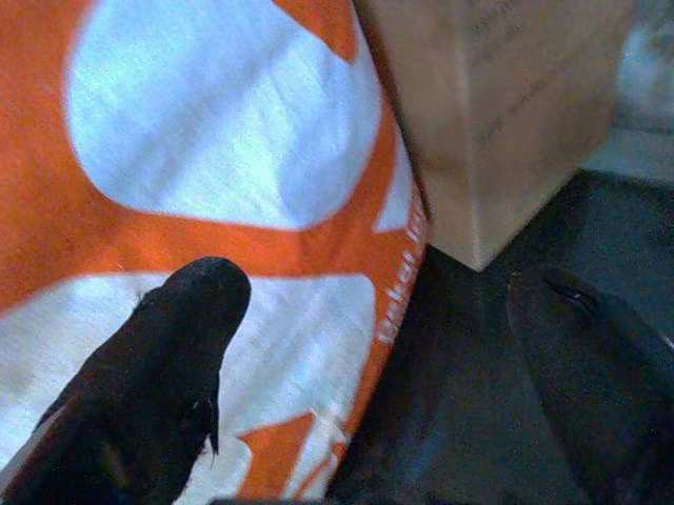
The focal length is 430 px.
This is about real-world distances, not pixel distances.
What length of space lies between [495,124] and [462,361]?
0.156m

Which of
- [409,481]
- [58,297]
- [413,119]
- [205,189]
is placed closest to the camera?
[58,297]

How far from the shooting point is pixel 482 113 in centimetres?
20.1

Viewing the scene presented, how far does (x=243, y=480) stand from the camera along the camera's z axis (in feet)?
0.611

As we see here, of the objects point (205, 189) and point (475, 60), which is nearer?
point (205, 189)

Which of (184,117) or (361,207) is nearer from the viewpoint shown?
(184,117)

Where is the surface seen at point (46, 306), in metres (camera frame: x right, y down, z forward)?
(-0.085, 0.016, 0.123)

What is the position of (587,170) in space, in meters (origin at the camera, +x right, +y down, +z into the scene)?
(0.198, -0.066, 0.347)

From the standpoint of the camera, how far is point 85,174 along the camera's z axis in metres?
0.116

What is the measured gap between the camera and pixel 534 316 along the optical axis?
3.53 inches

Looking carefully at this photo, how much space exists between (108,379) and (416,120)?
196 millimetres

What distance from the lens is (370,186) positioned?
19.9 cm

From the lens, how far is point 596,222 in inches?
12.71

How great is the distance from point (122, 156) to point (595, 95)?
280mm

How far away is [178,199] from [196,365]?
8.1 centimetres

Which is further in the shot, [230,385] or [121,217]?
[230,385]

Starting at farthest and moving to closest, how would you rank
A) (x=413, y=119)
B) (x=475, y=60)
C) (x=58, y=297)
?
1. (x=413, y=119)
2. (x=475, y=60)
3. (x=58, y=297)

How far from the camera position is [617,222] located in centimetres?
32.0

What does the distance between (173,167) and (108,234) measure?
0.091ft

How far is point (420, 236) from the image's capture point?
0.858ft

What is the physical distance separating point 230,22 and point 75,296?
93mm

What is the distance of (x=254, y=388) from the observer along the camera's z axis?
176mm

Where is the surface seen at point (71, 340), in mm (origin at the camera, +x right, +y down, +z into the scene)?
(-83, 27, 130)
